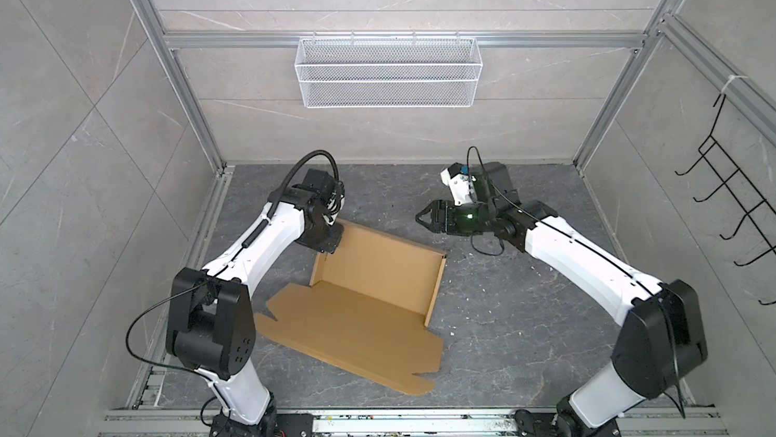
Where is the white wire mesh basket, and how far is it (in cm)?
(331, 71), 91.9 cm
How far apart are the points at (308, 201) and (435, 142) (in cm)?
67.7
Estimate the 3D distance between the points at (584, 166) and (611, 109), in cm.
23.4
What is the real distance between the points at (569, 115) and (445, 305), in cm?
68.8
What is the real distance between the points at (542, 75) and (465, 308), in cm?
65.9
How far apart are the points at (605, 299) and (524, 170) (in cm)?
77.6
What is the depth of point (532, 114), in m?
1.14
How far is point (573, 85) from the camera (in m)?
1.07
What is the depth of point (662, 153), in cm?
94.1
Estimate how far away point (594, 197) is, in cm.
122.1
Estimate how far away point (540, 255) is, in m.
0.59
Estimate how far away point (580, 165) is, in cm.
126.4
